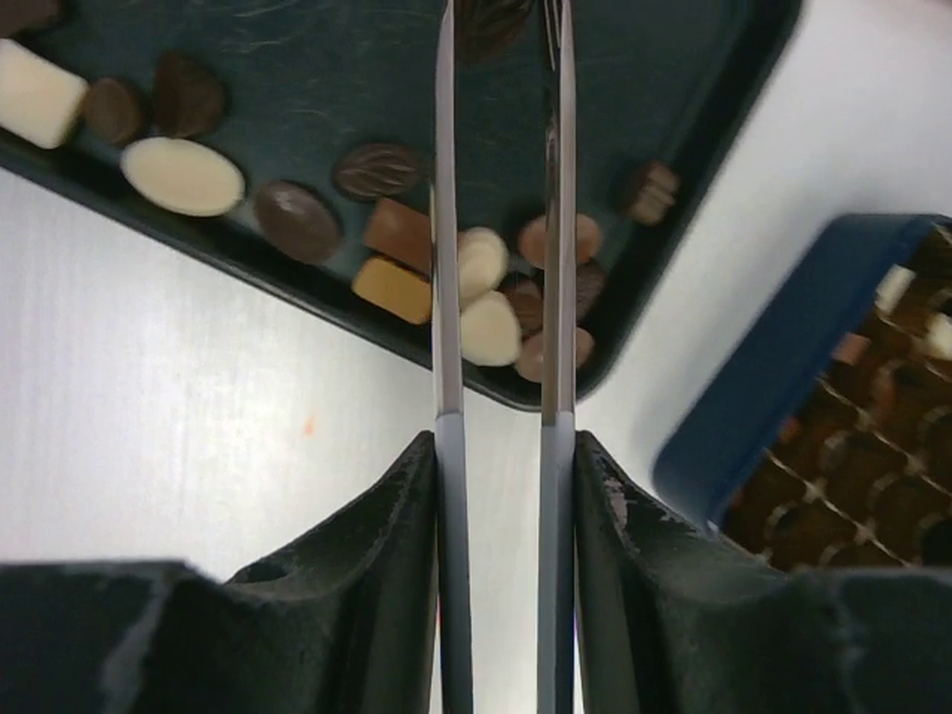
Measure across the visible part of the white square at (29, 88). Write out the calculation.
True span ≈ 2.7 cm
Edge pixels: (8, 129), (45, 60)
Apparent span = √((45 - 8)² + (129 - 60)²) = 78 px
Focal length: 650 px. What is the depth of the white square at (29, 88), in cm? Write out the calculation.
Depth = focal length · true span / apparent span = 650 · 2.7 / 78 = 22.5 cm
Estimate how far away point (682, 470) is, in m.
0.314
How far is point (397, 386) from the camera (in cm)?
29.2
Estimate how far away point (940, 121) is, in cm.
33.6
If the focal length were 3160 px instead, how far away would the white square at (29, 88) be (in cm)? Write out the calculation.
Depth = focal length · true span / apparent span = 3160 · 2.7 / 78 = 109.4 cm
